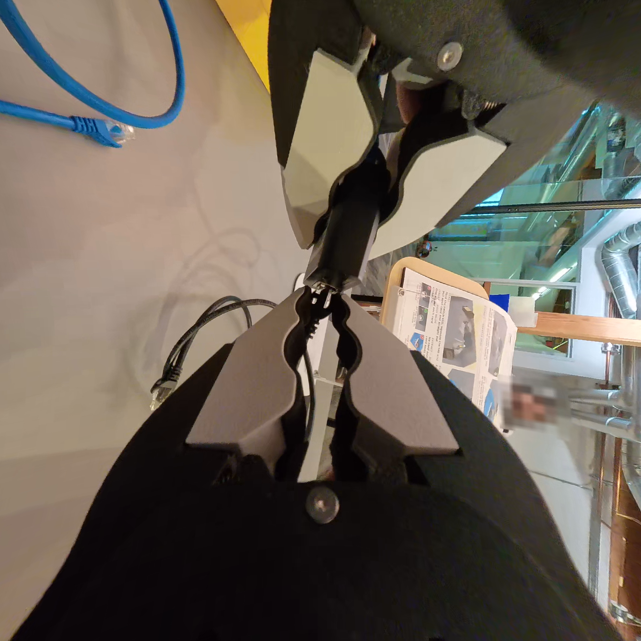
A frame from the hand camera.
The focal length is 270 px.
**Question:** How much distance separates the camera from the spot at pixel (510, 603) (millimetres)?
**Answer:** 39 mm.

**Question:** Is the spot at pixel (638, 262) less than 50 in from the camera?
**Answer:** No.

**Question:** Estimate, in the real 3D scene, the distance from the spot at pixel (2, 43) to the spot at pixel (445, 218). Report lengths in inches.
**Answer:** 10.3 in.

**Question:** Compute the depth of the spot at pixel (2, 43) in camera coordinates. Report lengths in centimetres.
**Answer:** 15.1 cm.

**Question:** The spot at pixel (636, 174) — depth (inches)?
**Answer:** 118.9 in.

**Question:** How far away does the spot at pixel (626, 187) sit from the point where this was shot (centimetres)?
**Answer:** 290.5 cm.

